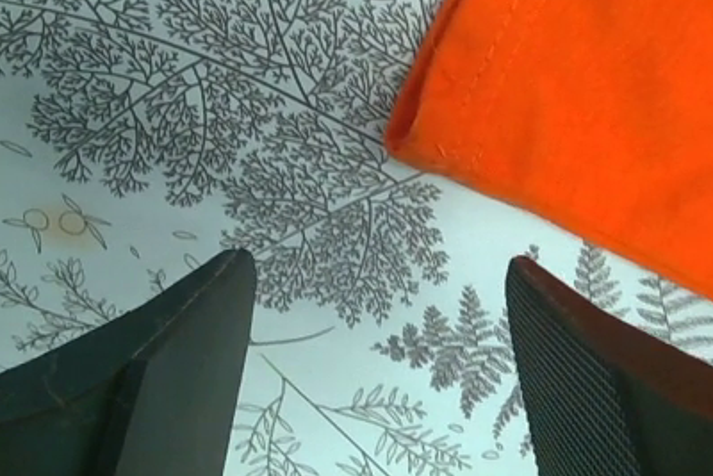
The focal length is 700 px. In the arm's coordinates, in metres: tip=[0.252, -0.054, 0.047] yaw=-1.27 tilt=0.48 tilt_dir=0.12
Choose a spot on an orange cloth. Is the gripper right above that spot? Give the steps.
Orange cloth: at (692, 54)
Going straight down, the gripper lands at: (363, 204)
Offset right in the picture ≈ 0.078 m
Offset up in the picture ≈ 0.039 m
Picture right, in the arm's axes = (cos(yaw), sin(yaw)) = (cos(-1.27), sin(-1.27)) = (0.296, -0.955)
Picture up, in the arm's axes = (-sin(yaw), cos(yaw)) = (0.955, 0.296)
Move = offset right × picture right + offset up × picture up = 0.078 × (0.296, -0.955) + 0.039 × (0.955, 0.296) = (0.060, -0.063) m
New position = tip + move = (0.252, -0.054) + (0.060, -0.063) = (0.312, -0.117) m
Length of the move = √(0.060² + (-0.063)²) = 0.087 m
Lined up (within 0.02 m)? 0.087 ≥ 0.02, so no
